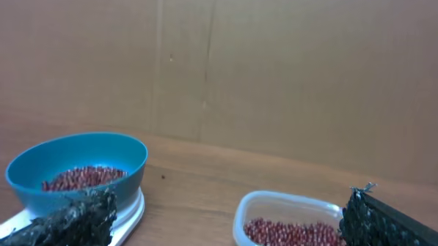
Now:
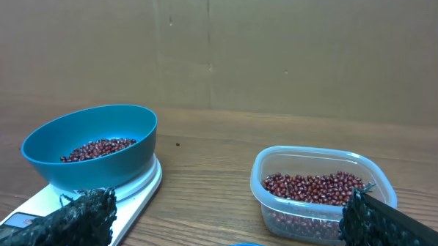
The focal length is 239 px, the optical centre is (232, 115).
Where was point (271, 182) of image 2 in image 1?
[252, 227]
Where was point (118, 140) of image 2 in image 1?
[105, 169]
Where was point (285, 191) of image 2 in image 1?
[265, 238]
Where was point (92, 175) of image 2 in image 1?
hidden
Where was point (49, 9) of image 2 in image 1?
[55, 30]
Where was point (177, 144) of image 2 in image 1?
[163, 177]
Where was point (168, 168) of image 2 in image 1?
[151, 202]
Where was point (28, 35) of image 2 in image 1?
[29, 52]
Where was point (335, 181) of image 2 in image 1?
[315, 231]
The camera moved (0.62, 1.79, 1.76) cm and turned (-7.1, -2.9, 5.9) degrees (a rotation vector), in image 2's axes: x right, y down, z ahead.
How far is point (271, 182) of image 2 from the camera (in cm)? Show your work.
Match in image 1: (252, 227)
Lens distortion: small
Without the rotation = (252, 227) rotated by (7.1, 2.9, -5.9) degrees = (272, 190)
Shift in y = 190 − 182 = 8 px, too small to triangulate
Depth ≈ 33.1 cm
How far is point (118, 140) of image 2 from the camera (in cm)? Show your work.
Match in image 1: (105, 169)
Lens distortion: small
Without the rotation = (105, 169) rotated by (7.1, 2.9, -5.9) degrees = (127, 149)
Shift in x = 127 − 118 = 9 px, too small to triangulate
Depth ≈ 38.2 cm
